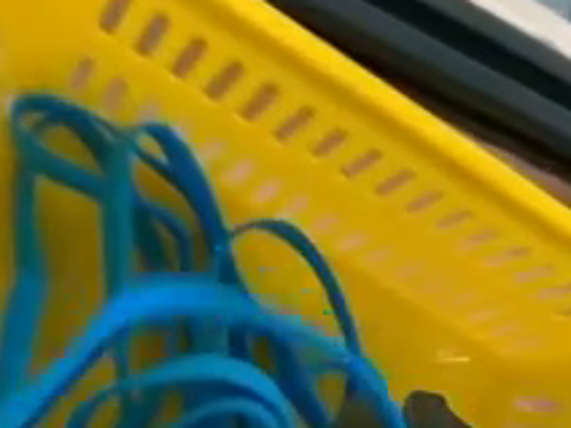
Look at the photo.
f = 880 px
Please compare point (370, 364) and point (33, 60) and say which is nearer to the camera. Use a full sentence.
In the depth comparison of point (370, 364) and point (33, 60), the closer one is point (33, 60).
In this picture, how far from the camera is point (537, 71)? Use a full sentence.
Seen from the camera, point (537, 71) lies at a depth of 0.206 m.
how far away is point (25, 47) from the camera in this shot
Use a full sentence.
In camera coordinates, point (25, 47) has a depth of 0.152 m.
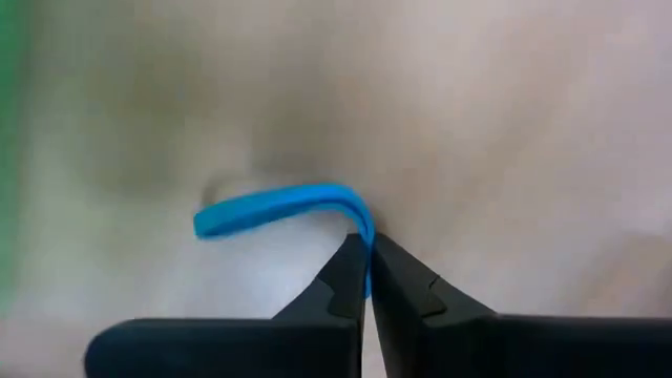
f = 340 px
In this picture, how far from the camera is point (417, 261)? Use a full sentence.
Seen from the camera, point (417, 261) lies at a depth of 0.083 m.
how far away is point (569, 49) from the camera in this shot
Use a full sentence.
In camera coordinates, point (569, 49) has a depth of 0.087 m.
